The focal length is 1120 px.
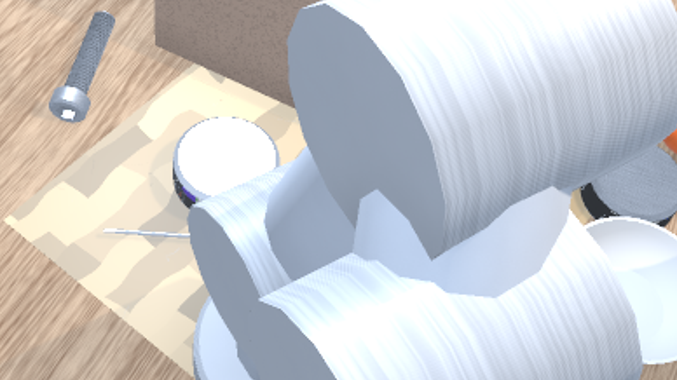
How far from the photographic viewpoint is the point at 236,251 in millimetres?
637

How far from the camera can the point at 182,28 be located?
956 mm

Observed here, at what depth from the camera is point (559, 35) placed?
401mm

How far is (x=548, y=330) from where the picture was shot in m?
0.42

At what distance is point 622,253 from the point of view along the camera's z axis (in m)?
0.93

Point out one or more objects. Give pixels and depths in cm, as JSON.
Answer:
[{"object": "bolt", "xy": [82, 72], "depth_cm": 93.8}, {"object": "can", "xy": [220, 157], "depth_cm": 89.8}]

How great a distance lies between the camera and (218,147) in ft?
2.96

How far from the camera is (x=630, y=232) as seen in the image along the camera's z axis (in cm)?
92.0

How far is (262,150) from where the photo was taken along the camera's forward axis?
906mm
